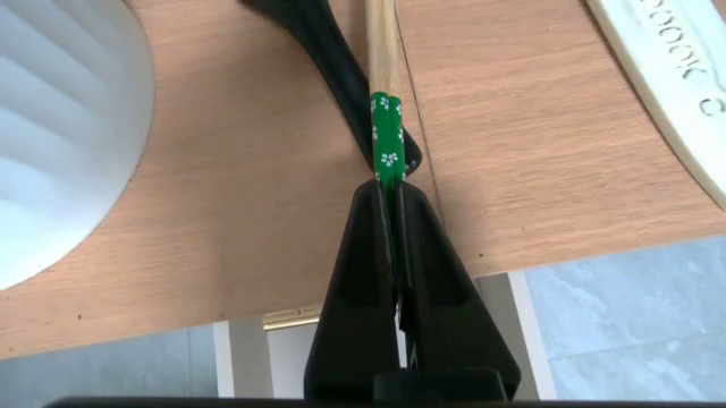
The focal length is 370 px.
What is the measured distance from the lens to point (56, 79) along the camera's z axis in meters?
0.128

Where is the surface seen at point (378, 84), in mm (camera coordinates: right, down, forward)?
(7, -47, 145)

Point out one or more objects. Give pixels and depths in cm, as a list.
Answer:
- black spoon (323, 51): 17.5 cm

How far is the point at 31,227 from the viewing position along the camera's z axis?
132mm

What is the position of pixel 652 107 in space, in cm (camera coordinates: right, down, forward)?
(13.4, -4.5, 16.8)

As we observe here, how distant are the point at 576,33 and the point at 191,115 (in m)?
0.201

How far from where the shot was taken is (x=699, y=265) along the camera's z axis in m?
0.831

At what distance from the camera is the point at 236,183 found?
18.2cm

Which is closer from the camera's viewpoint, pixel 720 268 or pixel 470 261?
pixel 470 261

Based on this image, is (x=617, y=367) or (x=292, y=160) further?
(x=617, y=367)

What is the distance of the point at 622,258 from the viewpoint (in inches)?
33.55

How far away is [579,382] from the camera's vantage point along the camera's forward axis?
80.9cm

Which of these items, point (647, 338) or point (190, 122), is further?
point (647, 338)

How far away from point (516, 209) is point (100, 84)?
0.186m

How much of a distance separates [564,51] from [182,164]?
0.201 meters

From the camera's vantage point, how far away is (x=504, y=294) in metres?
0.433

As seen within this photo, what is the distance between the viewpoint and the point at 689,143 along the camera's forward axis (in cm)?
16.4

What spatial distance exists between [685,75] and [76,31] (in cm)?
26.0
